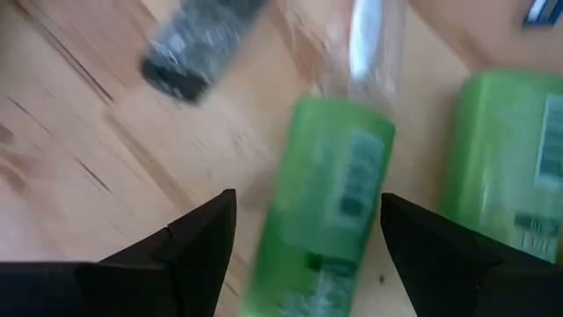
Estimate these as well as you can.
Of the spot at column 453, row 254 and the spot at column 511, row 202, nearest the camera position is the spot at column 453, row 254.
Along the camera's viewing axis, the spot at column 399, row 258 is 9.0 cm out.
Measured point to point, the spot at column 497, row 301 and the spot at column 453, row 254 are 1.2 cm apart.
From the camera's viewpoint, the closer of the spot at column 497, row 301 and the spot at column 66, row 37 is the spot at column 497, row 301.
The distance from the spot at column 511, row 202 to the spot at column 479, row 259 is 4.0 cm.
